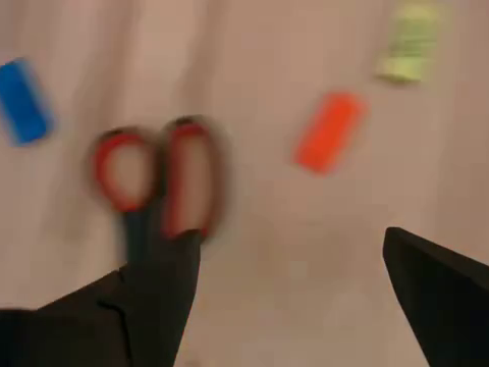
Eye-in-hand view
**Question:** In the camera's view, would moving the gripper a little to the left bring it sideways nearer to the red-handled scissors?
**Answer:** yes

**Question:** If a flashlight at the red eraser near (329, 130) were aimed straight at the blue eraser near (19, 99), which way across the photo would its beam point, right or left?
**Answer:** left

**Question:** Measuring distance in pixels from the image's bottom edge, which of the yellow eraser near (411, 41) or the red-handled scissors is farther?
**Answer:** the yellow eraser

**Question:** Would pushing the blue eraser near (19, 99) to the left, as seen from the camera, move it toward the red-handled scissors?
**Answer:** no

